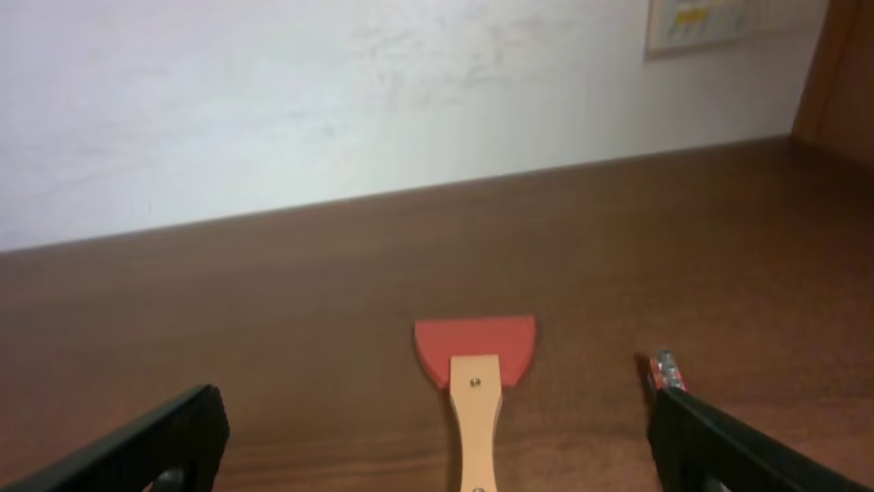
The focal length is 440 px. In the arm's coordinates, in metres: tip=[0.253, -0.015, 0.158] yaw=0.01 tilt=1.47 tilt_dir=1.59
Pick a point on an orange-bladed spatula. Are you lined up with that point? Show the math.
Orange-bladed spatula: at (474, 350)
Spot straight below the gripper: below the image
Gap right in the image ≈ 0.010 m
Gap up in the image ≈ 0.181 m
Image right, in the arm's axes = (cos(yaw), sin(yaw)) = (cos(0.01), sin(0.01)) = (1.000, 0.010)
Image up, in the arm's axes = (-sin(yaw), cos(yaw)) = (-0.010, 1.000)
Move = gap right × image right + gap up × image up = 0.010 × (1.000, 0.010) + 0.181 × (-0.010, 1.000) = (0.008, 0.181) m
Goal = tip + move = (0.253, -0.015) + (0.008, 0.181) = (0.261, 0.166) m
Distance to move = √(0.008² + 0.181²) = 0.181 m
Lined up (within 0.02 m)? 0.181 ≥ 0.02, so no
